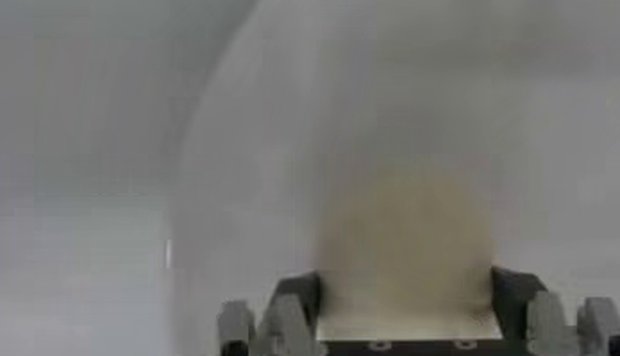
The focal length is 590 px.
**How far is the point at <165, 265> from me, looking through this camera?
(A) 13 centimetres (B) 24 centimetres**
B

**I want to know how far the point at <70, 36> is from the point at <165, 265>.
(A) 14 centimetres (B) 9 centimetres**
B

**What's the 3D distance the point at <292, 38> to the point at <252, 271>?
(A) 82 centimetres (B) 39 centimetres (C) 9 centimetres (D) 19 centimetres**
C

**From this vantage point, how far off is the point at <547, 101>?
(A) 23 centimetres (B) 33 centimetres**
A

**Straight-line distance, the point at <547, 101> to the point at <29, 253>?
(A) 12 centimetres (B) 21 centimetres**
B

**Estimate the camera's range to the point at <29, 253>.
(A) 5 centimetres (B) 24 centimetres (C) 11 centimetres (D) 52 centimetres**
B

